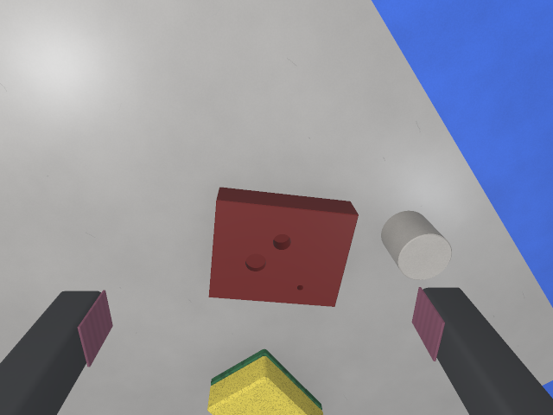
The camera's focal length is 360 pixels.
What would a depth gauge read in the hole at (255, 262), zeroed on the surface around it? About 4 mm
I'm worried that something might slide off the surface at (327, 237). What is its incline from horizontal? About 0 deg
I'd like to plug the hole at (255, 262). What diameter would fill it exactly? About 13 mm
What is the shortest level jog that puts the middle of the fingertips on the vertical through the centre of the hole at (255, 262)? About 46 mm
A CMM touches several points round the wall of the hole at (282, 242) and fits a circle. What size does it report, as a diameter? About 11 mm
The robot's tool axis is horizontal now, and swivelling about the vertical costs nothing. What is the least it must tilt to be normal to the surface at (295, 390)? About 1 deg
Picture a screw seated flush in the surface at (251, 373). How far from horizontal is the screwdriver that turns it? About 0 deg
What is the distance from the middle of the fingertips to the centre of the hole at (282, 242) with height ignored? About 34 mm
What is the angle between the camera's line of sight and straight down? About 25 deg
